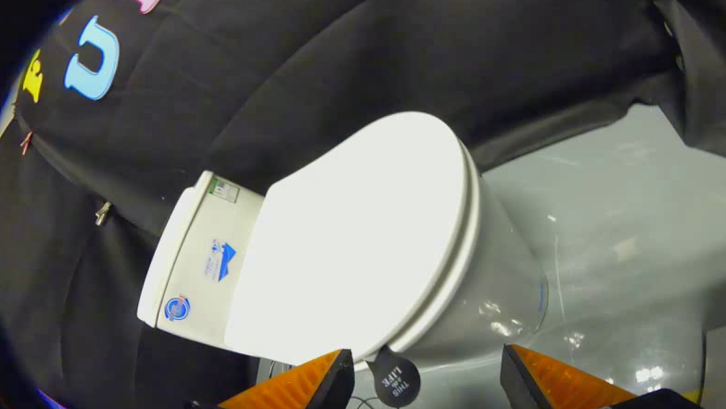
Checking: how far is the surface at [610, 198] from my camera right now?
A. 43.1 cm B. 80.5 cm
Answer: A
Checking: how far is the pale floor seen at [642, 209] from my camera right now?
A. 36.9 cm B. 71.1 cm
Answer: A
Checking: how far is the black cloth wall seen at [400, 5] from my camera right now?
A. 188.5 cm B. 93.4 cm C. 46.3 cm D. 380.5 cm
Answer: C
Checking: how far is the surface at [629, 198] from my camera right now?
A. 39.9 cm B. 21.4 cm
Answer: A
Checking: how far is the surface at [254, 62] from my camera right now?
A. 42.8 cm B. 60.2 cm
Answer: B
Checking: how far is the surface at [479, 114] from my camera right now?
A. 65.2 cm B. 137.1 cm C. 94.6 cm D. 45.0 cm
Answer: A
